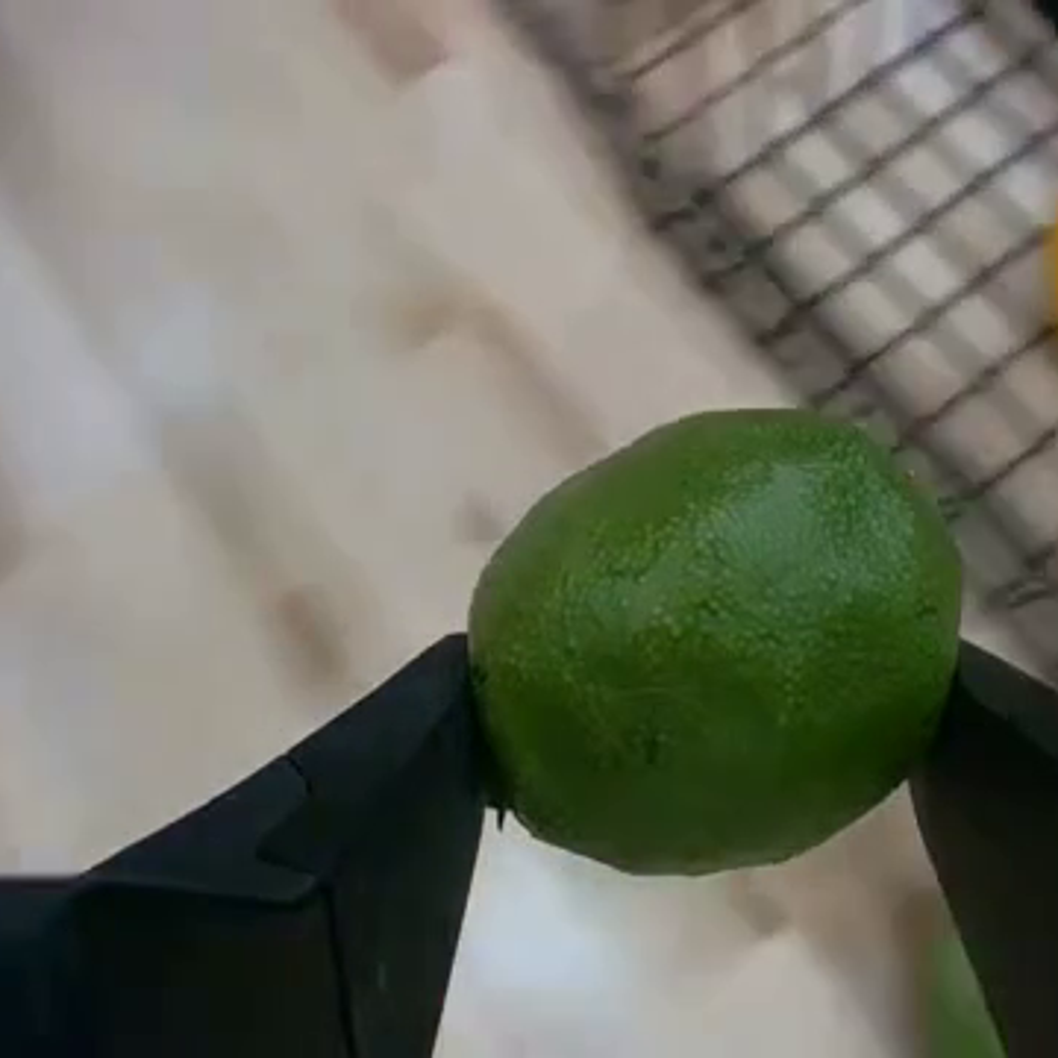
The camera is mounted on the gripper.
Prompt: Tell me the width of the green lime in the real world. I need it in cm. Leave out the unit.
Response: 4.7

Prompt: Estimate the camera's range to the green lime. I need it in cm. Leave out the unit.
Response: 8.2

